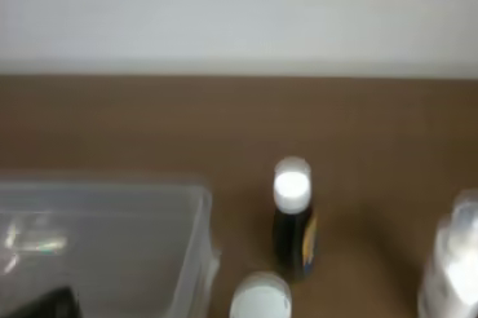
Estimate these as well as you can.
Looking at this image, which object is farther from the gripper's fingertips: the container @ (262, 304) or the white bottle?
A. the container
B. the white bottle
B. the white bottle
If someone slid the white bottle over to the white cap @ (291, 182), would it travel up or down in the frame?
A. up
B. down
A. up
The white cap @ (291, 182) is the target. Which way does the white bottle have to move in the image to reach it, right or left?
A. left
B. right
A. left
